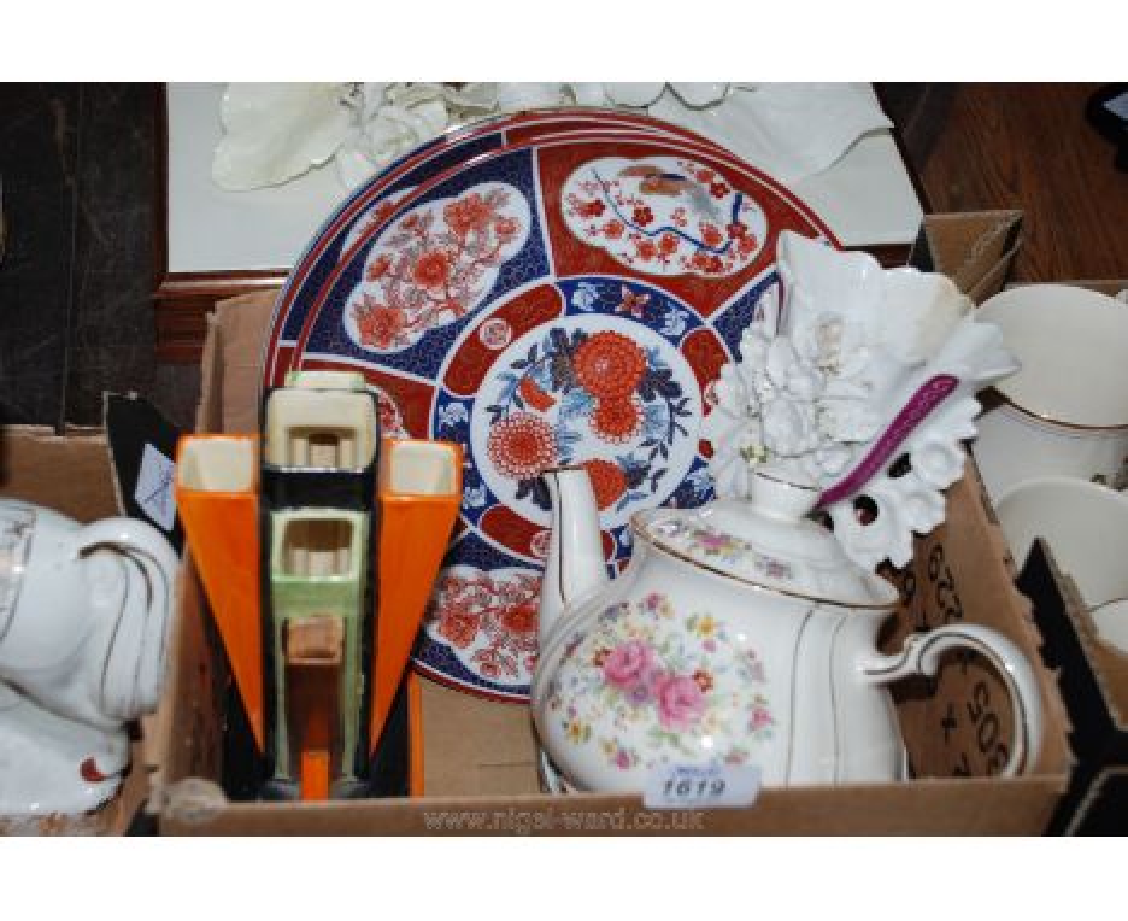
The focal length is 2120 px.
What's the straight distance from the teapot lid at x=770, y=543 over to the imari plate at x=553, y=348?
=> Roughly 7.2 inches.
What distance is pixel x=471, y=179 from the camera at?
=> It's 41.4 inches away.
Camera-to-teapot lid range?
=> About 38.2 inches from the camera.
how far away is pixel x=584, y=654 from the camera in this shot
=> Approximately 38.3 inches.
